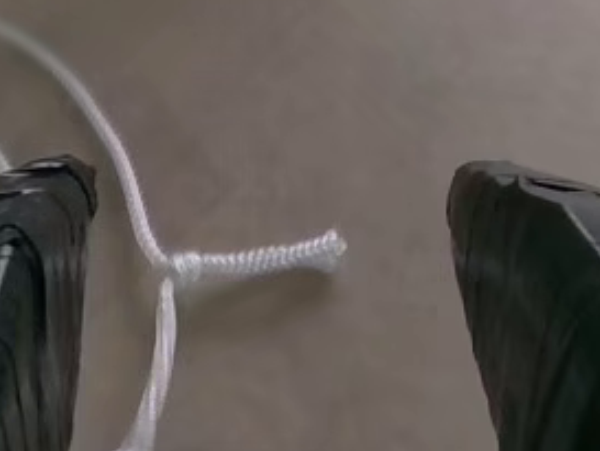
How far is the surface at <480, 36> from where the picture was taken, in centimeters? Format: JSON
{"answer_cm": 15.8}
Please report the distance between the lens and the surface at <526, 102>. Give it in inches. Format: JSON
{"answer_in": 5.9}
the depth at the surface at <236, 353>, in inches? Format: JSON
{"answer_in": 5.5}
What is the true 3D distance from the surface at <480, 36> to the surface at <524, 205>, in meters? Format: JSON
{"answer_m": 0.080}
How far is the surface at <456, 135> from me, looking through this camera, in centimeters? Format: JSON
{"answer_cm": 15.1}
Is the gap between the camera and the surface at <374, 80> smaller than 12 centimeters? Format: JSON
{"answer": false}
